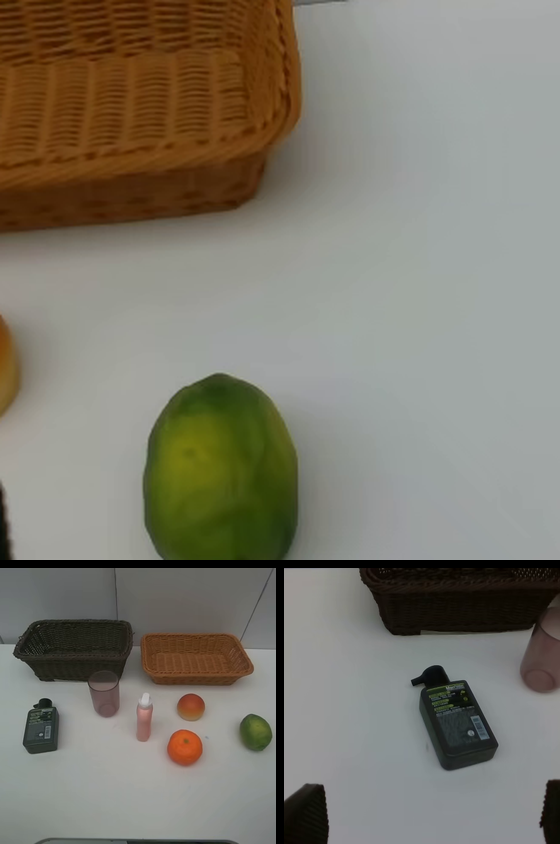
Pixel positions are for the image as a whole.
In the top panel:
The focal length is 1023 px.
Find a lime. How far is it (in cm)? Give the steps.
Position in the image: (223, 477)
Edges: (143, 482), (297, 482)
Size in pixels = 297 − 143 = 154 px
Physical size ≈ 5.7 cm
Depth = focal length × physical size / size in pixels = 1023 × 5.7 / 154 = 37.9 cm
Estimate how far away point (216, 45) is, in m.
0.64
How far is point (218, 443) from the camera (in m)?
0.37
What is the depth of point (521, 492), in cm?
41.8
